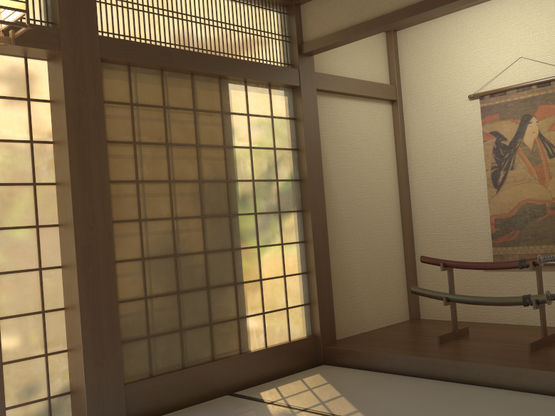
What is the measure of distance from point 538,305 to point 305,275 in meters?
1.72

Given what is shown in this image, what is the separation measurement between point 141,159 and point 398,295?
9.76 feet

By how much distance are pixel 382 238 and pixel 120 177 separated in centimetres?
275

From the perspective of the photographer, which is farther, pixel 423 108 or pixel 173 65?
pixel 423 108

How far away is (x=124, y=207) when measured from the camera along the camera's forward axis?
3958 mm

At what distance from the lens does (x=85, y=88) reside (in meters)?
3.73

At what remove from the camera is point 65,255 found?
3.69 meters

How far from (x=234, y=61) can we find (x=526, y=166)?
8.40 feet

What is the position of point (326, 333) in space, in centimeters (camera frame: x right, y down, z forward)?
(39, 101, 508)

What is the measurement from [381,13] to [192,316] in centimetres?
255

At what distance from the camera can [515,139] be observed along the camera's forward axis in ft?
17.5

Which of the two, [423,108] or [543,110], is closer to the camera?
[543,110]

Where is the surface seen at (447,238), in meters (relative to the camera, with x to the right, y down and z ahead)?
(1.55, 0.28, 5.81)

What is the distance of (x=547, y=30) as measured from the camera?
5.13 m

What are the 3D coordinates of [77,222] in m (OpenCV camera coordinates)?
(-1.16, 0.08, 3.63)

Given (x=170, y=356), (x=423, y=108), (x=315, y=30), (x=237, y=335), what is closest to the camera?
(x=170, y=356)

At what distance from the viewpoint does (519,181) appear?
5308 millimetres

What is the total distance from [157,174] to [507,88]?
3053mm

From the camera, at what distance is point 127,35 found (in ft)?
13.4

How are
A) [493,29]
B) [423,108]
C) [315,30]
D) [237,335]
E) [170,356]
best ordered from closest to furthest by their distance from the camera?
[170,356]
[237,335]
[315,30]
[493,29]
[423,108]

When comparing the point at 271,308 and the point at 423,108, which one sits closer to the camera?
the point at 271,308

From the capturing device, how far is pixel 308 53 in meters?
5.11

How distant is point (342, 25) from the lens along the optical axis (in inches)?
191
